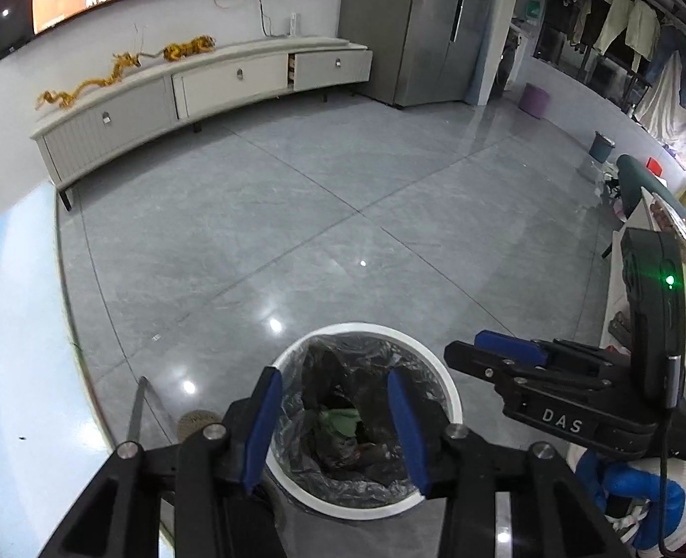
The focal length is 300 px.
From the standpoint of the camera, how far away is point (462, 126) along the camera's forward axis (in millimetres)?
1655

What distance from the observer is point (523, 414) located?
0.111m

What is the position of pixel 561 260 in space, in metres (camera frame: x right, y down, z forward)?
(0.855, -0.084, 0.960)

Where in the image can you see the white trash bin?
[443,397]

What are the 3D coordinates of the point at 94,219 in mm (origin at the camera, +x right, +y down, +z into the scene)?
(-930, -241, 836)

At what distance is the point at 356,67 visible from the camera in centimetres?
145.6

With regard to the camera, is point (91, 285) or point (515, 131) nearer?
point (91, 285)

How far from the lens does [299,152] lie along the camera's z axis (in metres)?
1.165

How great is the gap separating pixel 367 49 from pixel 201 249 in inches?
61.30

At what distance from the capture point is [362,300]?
73.6cm

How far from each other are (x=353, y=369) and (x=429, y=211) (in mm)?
776

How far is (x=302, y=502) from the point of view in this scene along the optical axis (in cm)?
24.7

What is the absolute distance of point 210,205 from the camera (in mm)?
906

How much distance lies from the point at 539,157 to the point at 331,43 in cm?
149.8

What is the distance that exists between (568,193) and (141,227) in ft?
6.895

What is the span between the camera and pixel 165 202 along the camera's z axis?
90.5cm

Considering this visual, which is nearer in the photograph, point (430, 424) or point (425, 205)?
point (430, 424)

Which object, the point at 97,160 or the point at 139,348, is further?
the point at 97,160
